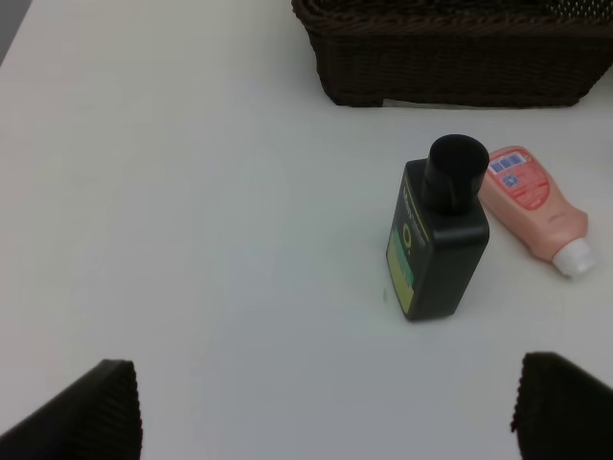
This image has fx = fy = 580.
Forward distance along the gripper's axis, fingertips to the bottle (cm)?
19.9 cm.
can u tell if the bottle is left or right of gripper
I'd say right.
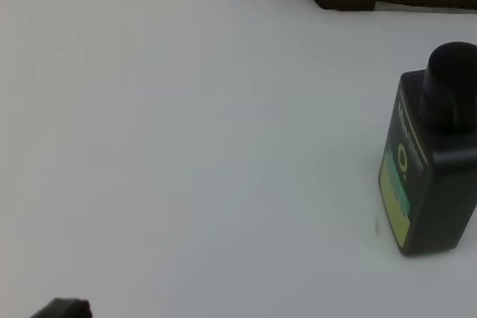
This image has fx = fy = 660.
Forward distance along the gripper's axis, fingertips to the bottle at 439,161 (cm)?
19.9 cm.
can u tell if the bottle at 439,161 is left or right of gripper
I'd say right.
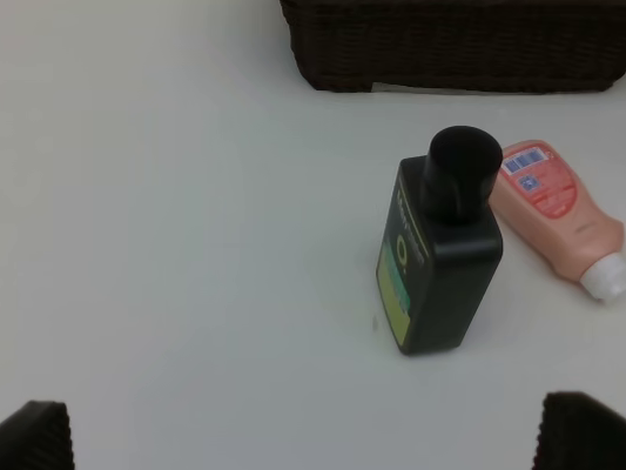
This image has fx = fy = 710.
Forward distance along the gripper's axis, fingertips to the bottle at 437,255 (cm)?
19.9 cm.
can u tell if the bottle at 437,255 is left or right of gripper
I'd say right.
